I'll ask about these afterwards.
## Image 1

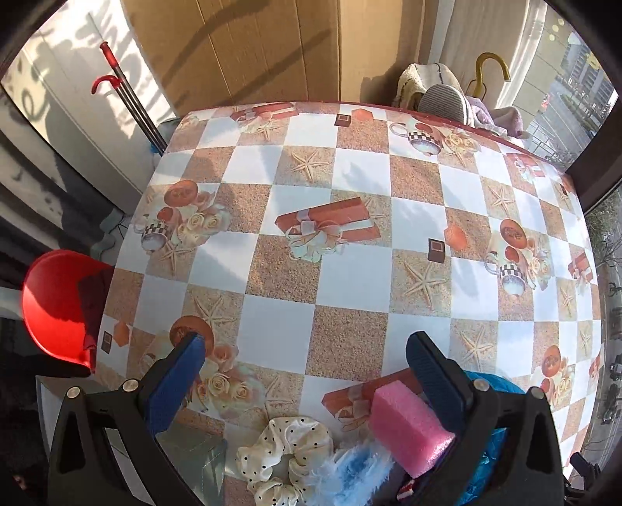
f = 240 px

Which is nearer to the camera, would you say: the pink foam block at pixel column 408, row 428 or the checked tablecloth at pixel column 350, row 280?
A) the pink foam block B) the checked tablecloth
A) the pink foam block
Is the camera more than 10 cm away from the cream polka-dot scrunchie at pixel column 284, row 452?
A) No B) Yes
B) Yes
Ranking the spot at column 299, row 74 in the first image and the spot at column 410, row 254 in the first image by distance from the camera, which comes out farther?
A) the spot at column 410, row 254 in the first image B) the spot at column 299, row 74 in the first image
B) the spot at column 299, row 74 in the first image
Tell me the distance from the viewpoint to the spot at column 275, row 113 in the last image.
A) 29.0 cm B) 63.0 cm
A) 29.0 cm
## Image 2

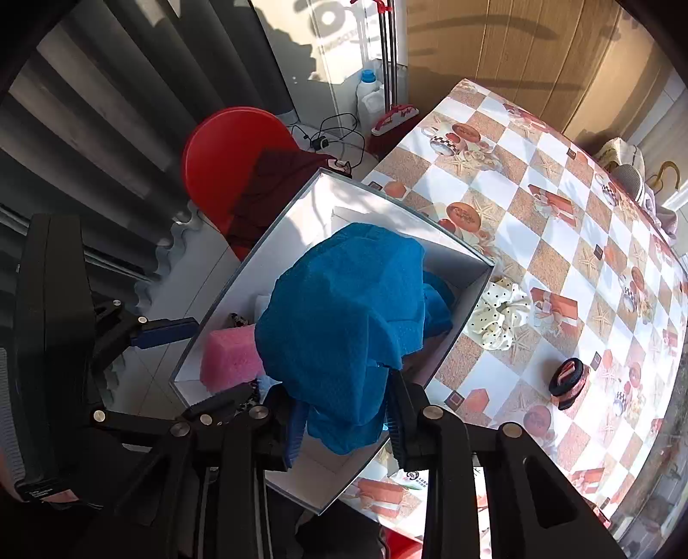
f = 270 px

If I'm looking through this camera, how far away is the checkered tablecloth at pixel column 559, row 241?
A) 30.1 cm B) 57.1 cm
A) 30.1 cm
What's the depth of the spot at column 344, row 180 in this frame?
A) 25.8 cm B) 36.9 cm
A) 25.8 cm
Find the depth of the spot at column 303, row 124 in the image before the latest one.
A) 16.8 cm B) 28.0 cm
B) 28.0 cm
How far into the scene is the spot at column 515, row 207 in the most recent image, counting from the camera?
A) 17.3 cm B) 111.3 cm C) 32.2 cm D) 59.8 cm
C) 32.2 cm
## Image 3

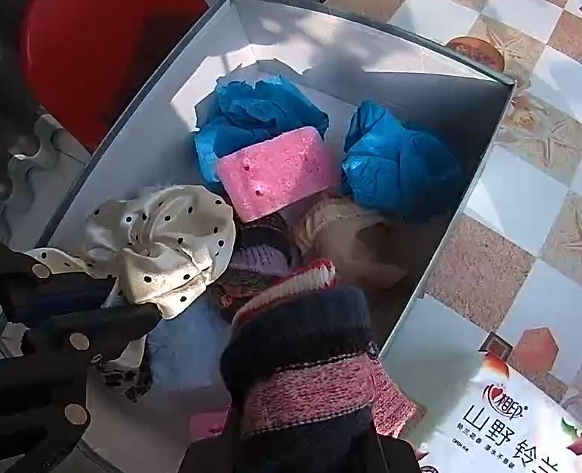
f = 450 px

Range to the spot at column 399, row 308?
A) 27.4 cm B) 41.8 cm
A) 27.4 cm
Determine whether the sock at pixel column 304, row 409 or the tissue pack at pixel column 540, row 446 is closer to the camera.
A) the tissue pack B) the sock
B) the sock
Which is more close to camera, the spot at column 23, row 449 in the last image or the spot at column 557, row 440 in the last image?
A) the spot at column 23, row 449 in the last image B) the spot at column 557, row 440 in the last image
A) the spot at column 23, row 449 in the last image
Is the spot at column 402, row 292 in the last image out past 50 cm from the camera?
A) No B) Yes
A) No
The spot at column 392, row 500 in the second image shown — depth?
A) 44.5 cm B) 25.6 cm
B) 25.6 cm
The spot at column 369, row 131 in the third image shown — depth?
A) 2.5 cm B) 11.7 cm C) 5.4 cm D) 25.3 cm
D) 25.3 cm
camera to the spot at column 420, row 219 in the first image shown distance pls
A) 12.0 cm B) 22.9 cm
B) 22.9 cm
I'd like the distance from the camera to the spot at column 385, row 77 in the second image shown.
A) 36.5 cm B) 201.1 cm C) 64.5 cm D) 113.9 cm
C) 64.5 cm
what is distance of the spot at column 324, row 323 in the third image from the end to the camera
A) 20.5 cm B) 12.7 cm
A) 20.5 cm
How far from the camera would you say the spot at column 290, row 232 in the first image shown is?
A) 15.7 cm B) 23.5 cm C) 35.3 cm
B) 23.5 cm
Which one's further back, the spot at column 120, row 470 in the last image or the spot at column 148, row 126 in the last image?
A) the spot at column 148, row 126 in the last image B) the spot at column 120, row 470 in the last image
A) the spot at column 148, row 126 in the last image
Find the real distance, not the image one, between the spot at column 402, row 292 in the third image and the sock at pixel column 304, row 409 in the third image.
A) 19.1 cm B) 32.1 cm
A) 19.1 cm
